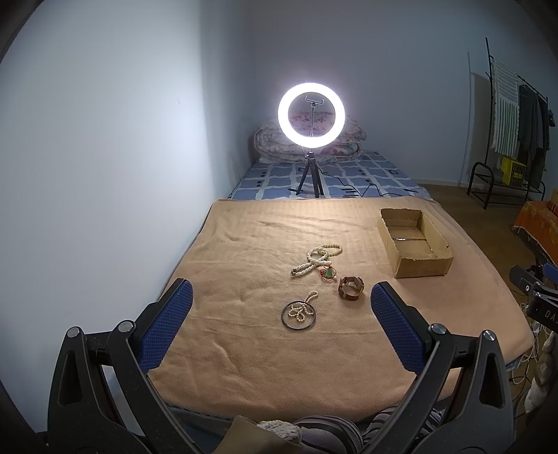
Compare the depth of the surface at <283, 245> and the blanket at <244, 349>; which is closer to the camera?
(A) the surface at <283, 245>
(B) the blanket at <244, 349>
B
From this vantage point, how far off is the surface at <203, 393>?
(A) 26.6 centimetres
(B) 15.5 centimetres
A
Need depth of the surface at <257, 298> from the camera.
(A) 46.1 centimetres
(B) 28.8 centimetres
A
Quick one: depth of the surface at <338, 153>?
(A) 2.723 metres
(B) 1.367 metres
B
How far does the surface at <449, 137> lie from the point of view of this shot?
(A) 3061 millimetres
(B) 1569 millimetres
B
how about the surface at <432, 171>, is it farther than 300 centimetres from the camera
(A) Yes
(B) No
B
